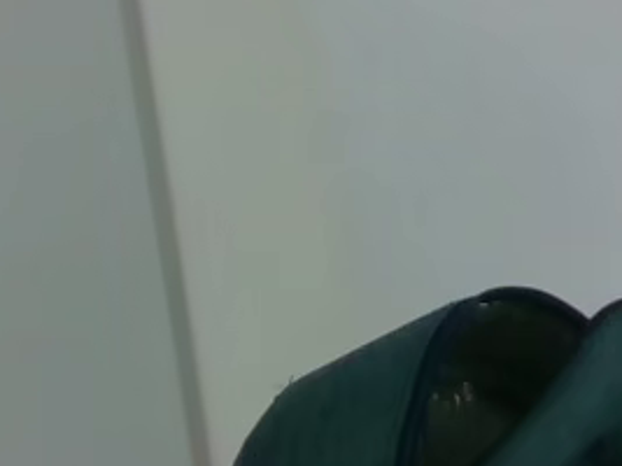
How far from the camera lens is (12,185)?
143.2 centimetres

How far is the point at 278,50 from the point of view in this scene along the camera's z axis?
111.2 cm

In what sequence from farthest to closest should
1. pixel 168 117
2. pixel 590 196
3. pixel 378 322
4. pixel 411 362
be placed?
pixel 168 117 > pixel 378 322 > pixel 590 196 > pixel 411 362

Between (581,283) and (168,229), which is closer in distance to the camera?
(581,283)

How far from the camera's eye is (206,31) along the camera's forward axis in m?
1.23

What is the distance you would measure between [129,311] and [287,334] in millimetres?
318

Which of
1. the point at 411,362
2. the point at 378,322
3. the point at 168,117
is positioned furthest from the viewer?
the point at 168,117

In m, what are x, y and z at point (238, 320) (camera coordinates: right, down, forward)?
(-0.064, 0.077, 1.246)

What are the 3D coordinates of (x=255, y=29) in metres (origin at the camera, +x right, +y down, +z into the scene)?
(-0.045, -0.163, 1.145)

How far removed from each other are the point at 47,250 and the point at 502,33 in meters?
0.70

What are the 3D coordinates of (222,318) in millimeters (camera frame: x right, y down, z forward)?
(-80, 77, 1276)

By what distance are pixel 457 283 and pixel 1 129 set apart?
2.194 ft

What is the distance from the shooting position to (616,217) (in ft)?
2.60

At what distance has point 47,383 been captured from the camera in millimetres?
1409

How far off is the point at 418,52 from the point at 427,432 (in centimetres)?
62.2

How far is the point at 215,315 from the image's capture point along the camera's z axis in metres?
1.28

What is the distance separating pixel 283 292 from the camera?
1.16 m

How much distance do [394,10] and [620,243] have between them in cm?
25.6

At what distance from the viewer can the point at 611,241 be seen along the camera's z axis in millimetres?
796

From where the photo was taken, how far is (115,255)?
144.0 cm

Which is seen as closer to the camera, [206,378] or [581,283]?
[581,283]

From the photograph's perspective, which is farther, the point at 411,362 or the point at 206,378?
the point at 206,378

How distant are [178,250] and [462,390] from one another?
101.6cm
